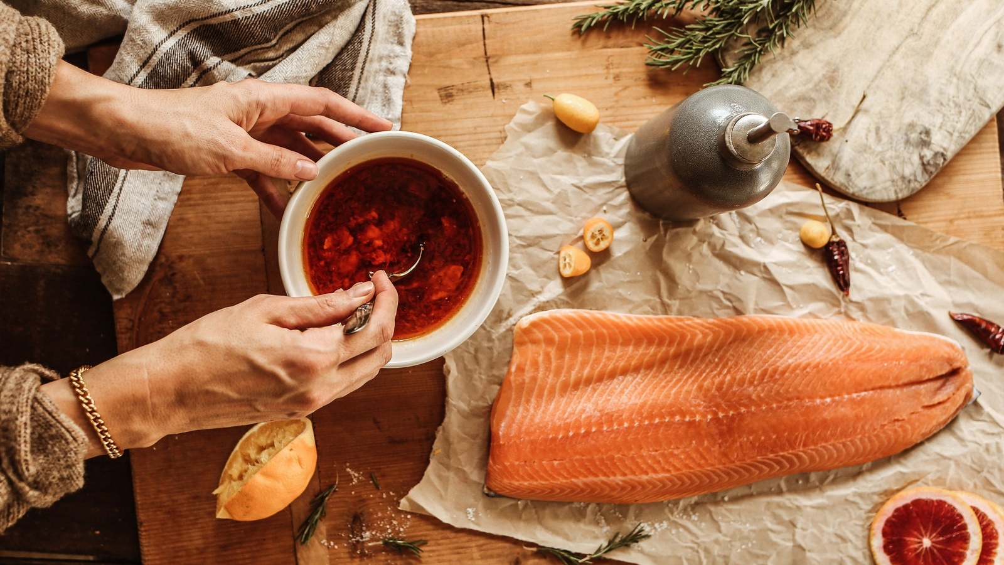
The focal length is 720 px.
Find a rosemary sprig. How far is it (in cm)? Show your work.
Location: (600, 549)
Endpoints: (540, 552), (651, 534)
Size in pixels = √((651 − 540)² + (552 − 534)²) = 112 px
Actual size ≈ 8.3 cm
Depth = focal length × actual size ÷ size in pixels = 720 × 8.3 ÷ 112 = 53.4 cm
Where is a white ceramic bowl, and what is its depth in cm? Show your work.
Location: (450, 170)
Endpoints: (317, 162), (496, 299)
Size in pixels = √((496 − 317)² + (299 − 162)²) = 225 px
Actual size ≈ 14.4 cm
Depth = focal length × actual size ÷ size in pixels = 720 × 14.4 ÷ 225 = 46.1 cm
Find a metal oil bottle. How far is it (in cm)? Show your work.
Location: (709, 155)
Endpoints: (629, 187), (791, 120)
Size in pixels = √((791 − 629)² + (187 − 120)²) = 175 px
Actual size ≈ 11.1 cm
Depth = focal length × actual size ÷ size in pixels = 720 × 11.1 ÷ 175 = 45.7 cm
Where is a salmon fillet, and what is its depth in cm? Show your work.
Location: (707, 402)
Endpoints: (494, 418), (972, 382)
Size in pixels = √((972 − 494)² + (418 − 382)²) = 479 px
Actual size ≈ 35.1 cm
Depth = focal length × actual size ÷ size in pixels = 720 × 35.1 ÷ 479 = 52.8 cm
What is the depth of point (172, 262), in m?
0.525
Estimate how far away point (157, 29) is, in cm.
49.6
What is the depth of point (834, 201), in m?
0.544
